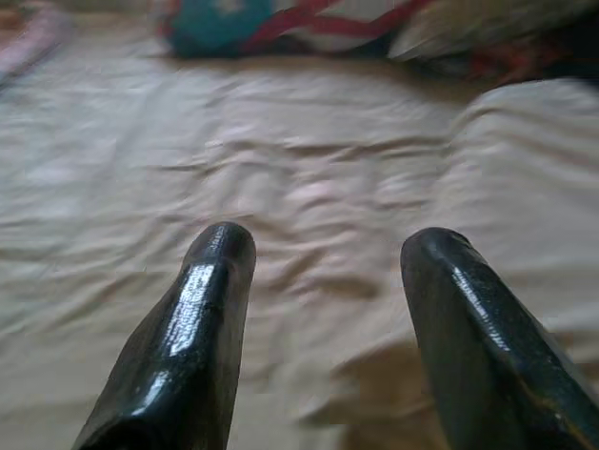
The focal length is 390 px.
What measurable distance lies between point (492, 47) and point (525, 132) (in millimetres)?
464

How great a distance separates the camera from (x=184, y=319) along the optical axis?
6.2 cm

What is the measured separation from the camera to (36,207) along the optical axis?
53.3cm

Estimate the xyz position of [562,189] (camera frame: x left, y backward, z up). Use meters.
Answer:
(-0.271, -0.394, 0.037)

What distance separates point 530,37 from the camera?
0.838 meters

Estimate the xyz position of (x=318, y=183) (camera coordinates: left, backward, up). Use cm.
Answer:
(-2.9, -59.7, 6.3)

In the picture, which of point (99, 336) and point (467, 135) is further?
point (467, 135)

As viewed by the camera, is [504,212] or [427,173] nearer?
[504,212]

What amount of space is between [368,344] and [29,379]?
0.998 feet

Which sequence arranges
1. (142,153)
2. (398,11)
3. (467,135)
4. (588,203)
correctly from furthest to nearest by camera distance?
(398,11)
(142,153)
(467,135)
(588,203)

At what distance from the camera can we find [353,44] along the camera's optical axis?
93.3 centimetres

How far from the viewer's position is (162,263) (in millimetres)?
457

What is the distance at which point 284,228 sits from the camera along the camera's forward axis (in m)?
0.510

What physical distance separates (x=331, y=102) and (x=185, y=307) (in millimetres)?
795

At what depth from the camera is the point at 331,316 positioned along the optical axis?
15.84 inches

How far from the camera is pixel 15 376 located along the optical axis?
34.7cm

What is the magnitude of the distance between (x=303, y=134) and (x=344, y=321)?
408 millimetres

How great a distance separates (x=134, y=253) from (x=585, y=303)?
45.1cm

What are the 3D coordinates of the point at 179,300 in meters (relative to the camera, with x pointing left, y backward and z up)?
(0.021, -0.067, -0.013)

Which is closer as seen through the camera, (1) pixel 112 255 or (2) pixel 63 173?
(1) pixel 112 255

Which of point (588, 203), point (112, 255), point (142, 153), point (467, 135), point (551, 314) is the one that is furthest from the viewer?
point (142, 153)

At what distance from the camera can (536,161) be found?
1.443 ft

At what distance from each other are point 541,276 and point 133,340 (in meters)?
0.321
